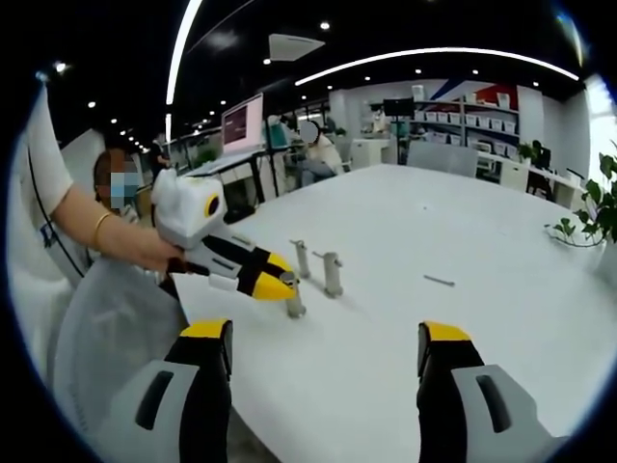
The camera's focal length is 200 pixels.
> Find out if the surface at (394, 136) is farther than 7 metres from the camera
no
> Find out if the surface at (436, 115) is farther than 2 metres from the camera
yes
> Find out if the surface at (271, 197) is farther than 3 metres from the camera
no
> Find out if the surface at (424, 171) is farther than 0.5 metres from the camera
yes
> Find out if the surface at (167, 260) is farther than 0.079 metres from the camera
yes
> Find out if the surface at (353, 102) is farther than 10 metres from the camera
no
